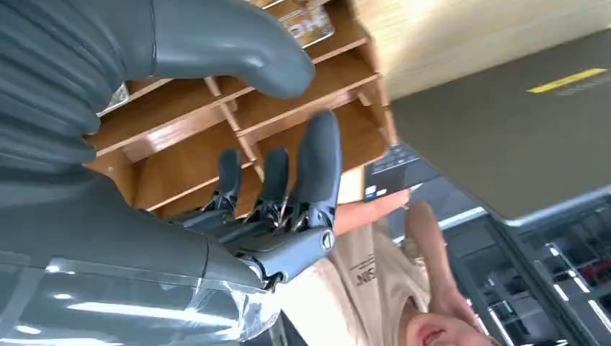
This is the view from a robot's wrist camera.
Prompt: Let me know the depth of the card at [306, 21].
A. 18.4 centimeters B. 32.5 centimeters
Response: A

Prompt: Is pixel [480, 16] at a shallower depth than pixel [350, 268]?
A. Yes B. No
Response: A

Prompt: From pixel [532, 100], how far is the card at [306, 21]?
A. 50.6 centimeters B. 7.0 centimeters C. 26.2 centimeters D. 13.6 centimeters
Response: C

Prompt: distance from camera to pixel [207, 148]?
A. 25.0 centimeters B. 49.9 centimeters C. 99.4 centimeters D. 12.6 centimeters
Response: A

Prompt: What distance is pixel [553, 117] from the camera at?
A. 50.6 centimeters B. 14.8 centimeters C. 27.3 centimeters
Response: C

Prompt: Can you measure pixel [143, 285] to pixel [480, 16]?
A. 22.5 centimeters B. 42.8 centimeters
Response: B

Prompt: Depth of pixel [143, 285] from the viewer?
A. 15.2 centimeters B. 6.9 centimeters C. 33.3 centimeters
Response: B

